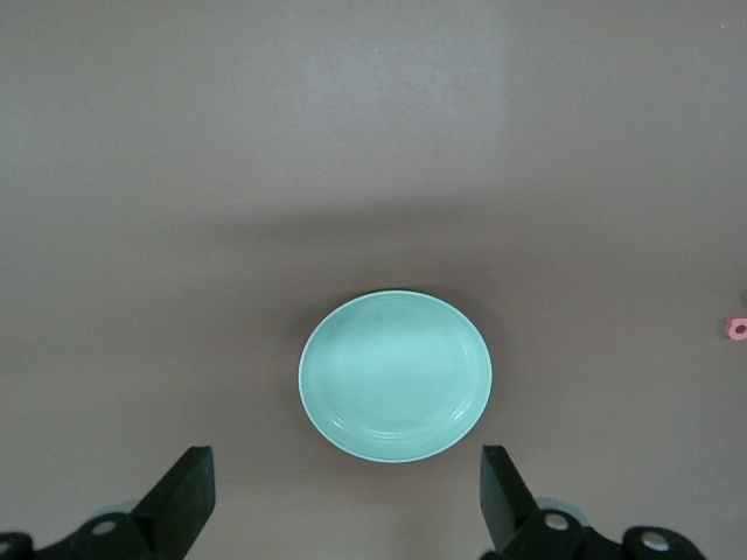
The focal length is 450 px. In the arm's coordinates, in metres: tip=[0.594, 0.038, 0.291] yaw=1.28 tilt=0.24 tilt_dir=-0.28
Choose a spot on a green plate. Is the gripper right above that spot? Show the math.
Green plate: at (395, 373)
Where the gripper would land: (365, 249)
Gap right in the picture ~ 0.029 m
Gap up in the picture ~ -0.135 m
Picture right, in the arm's axes = (cos(yaw), sin(yaw)) = (cos(1.28), sin(1.28)) = (0.287, 0.958)
Picture up, in the arm's axes = (-sin(yaw), cos(yaw)) = (-0.958, 0.287)
Move = gap right * picture right + gap up * picture up = 0.029 * (0.287, 0.958) + (-0.135) * (-0.958, 0.287) = (0.138, -0.011) m
Target = tip + move = (0.594, 0.038) + (0.138, -0.011) = (0.732, 0.027) m
Length of the move = sqrt(0.138**2 + (-0.011)**2) = 0.138 m
Lined up (within 0.02 m)? 0.138 >= 0.02, so no
